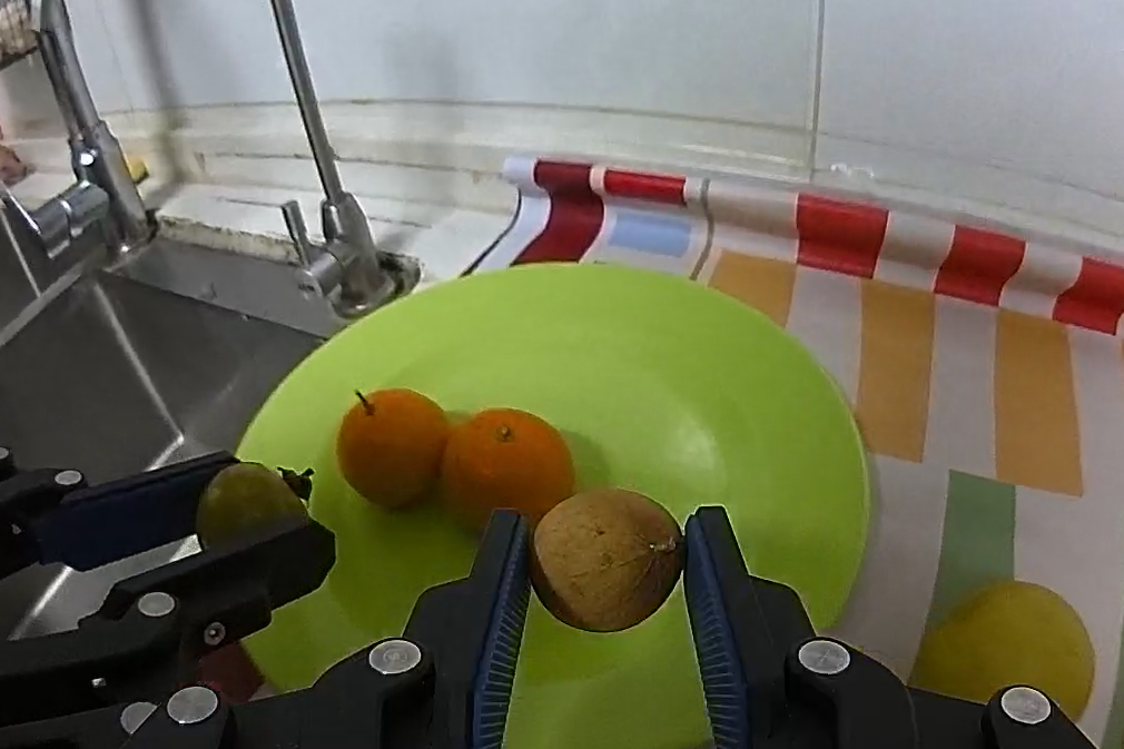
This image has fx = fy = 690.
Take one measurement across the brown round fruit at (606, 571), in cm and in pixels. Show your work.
Actual span ≈ 2.6 cm
Edges: (606, 486), (606, 632)
Apparent span = 632 − 486 = 146 px
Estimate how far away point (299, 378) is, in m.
0.257
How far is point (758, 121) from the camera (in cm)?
31.3
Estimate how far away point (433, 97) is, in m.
0.377
